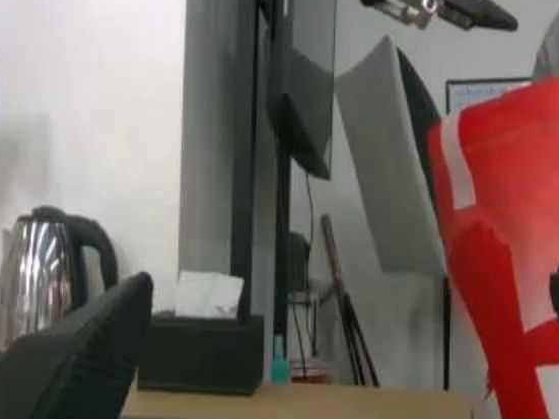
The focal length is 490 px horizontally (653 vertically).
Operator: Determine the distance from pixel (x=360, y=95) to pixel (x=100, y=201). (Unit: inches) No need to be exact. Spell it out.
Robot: forty-eight inches
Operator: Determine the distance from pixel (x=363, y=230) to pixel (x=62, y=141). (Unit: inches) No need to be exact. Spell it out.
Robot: one hundred eight inches
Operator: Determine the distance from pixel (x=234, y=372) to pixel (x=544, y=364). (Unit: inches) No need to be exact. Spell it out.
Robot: twenty-three inches
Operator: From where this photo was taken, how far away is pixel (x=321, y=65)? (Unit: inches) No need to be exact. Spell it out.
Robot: fifty-one inches
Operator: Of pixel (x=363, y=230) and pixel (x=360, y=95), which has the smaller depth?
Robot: pixel (x=360, y=95)
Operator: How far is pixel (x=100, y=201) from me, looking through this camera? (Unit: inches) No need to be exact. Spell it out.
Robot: forty-one inches
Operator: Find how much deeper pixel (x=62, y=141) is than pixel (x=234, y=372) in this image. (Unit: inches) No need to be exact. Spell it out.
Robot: eight inches
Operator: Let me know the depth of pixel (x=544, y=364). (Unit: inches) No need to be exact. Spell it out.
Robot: fourteen inches
